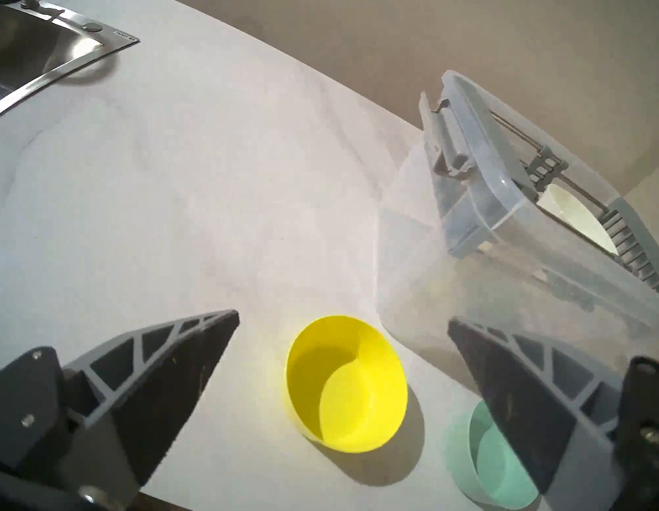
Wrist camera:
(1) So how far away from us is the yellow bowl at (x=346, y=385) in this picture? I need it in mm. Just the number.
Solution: 321
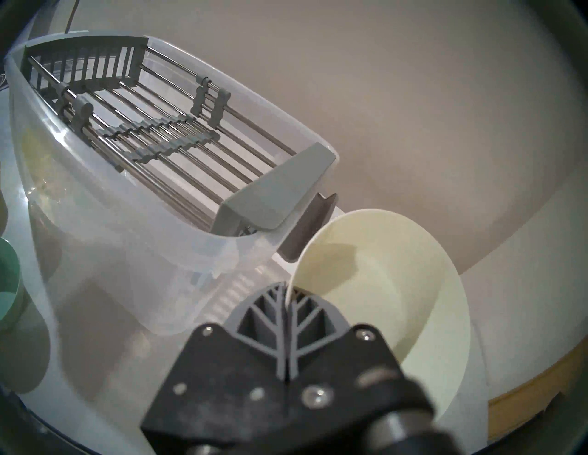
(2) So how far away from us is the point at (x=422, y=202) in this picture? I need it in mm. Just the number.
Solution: 883
